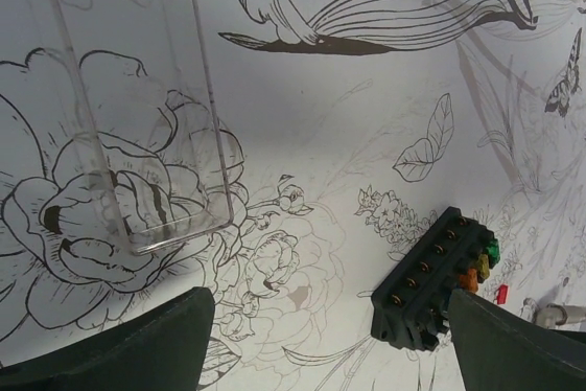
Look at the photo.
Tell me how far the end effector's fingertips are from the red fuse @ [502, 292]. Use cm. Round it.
30

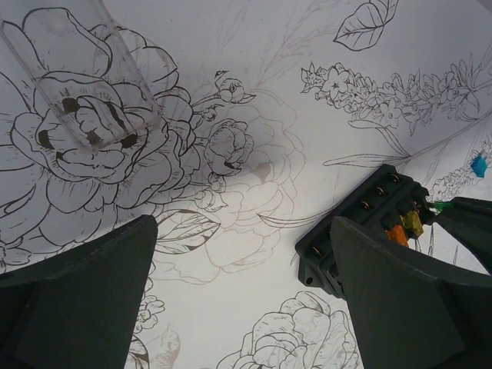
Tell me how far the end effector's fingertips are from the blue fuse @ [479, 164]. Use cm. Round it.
25

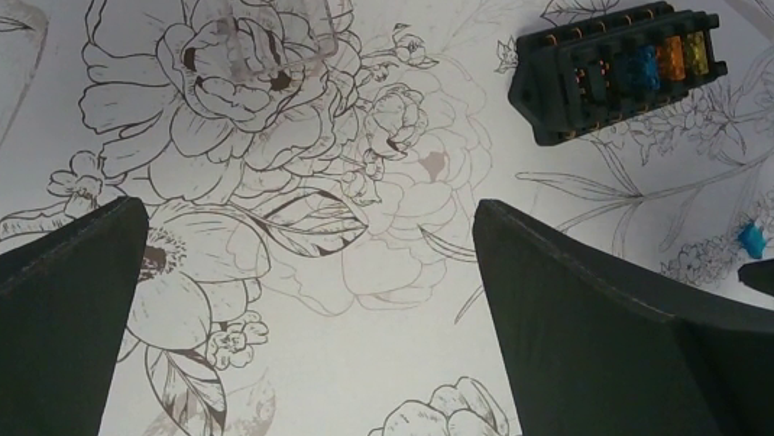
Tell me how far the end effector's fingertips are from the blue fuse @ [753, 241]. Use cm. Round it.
31

